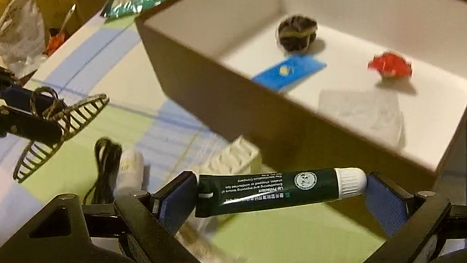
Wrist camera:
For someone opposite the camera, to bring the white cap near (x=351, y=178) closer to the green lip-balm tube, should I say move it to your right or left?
Right.
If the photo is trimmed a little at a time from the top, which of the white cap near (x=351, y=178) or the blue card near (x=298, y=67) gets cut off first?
The blue card.
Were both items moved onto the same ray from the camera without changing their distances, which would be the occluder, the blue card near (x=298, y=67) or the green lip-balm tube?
The green lip-balm tube.
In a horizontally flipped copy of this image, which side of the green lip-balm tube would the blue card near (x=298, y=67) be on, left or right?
Left.
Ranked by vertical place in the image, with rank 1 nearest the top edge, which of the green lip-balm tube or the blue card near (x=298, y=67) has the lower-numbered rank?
The blue card.
